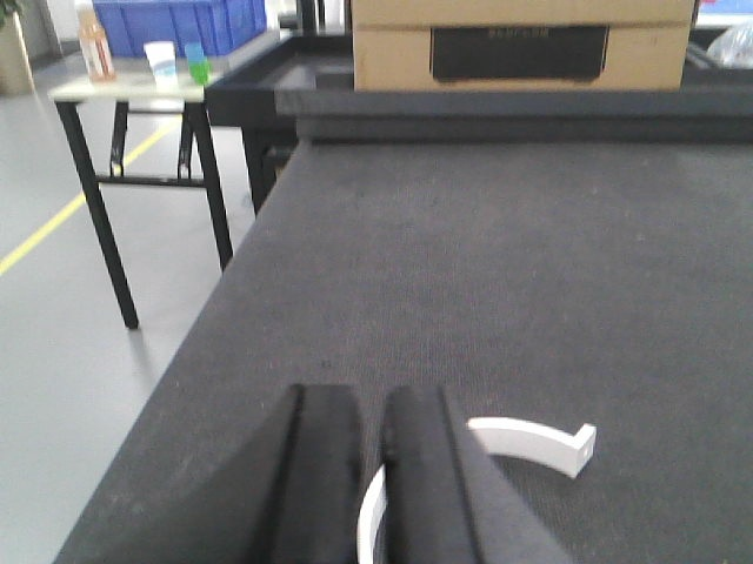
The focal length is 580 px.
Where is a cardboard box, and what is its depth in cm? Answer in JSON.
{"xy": [419, 44], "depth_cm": 86.1}
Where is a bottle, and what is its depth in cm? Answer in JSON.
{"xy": [92, 35], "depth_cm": 145.8}
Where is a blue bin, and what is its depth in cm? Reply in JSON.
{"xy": [224, 24], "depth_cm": 159.7}
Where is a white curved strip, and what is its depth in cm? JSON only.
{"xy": [532, 441], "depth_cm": 37.5}
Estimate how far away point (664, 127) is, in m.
0.855
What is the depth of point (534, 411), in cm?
41.7
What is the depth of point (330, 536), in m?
0.071
